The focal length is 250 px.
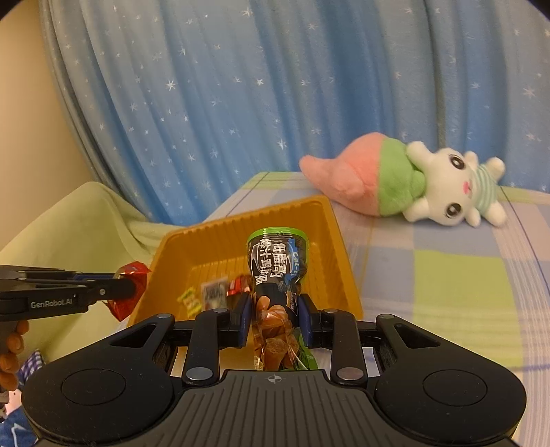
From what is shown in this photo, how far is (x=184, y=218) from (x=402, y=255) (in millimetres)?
1007

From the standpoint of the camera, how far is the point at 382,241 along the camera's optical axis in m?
0.375

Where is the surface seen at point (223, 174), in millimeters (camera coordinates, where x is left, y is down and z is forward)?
(174, -218, 858)

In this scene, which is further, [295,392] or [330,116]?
[330,116]

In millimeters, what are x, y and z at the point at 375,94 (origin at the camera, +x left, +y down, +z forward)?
(-261, -369, 553)

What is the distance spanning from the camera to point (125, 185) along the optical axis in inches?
43.39

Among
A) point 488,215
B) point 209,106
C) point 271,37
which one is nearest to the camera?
point 488,215

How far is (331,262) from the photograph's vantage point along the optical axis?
308mm

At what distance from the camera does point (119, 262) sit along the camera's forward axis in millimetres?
1117

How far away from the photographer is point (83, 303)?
0.473 feet

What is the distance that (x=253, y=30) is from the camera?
47.6 centimetres

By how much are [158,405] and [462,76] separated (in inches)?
25.33

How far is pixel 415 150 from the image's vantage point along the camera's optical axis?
34.0cm

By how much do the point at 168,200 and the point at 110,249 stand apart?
1.287 ft

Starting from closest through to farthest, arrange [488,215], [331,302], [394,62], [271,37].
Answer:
[331,302] → [488,215] → [394,62] → [271,37]

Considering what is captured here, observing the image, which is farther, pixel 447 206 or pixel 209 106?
pixel 209 106

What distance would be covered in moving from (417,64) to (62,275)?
0.643 meters

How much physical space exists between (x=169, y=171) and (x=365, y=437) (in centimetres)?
111.2

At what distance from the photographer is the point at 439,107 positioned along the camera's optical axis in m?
0.419

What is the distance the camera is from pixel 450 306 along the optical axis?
0.252 meters

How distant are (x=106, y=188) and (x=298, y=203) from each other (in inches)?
44.29

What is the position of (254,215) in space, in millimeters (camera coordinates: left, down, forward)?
(30, -33, 385)

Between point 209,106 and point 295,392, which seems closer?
point 295,392
